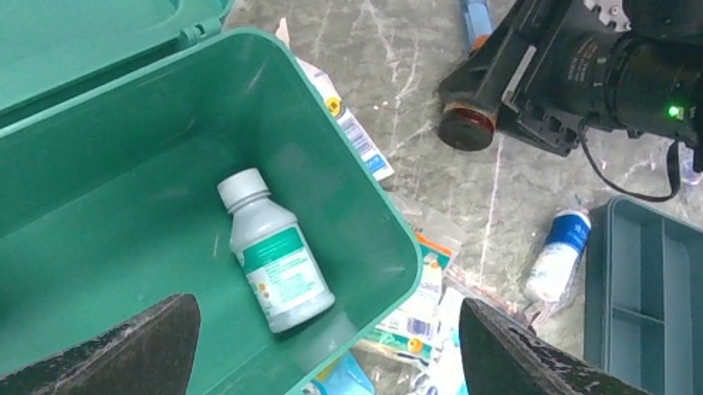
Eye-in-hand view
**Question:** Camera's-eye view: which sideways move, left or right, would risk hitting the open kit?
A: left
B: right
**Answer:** A

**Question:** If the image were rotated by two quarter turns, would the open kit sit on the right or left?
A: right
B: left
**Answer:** A

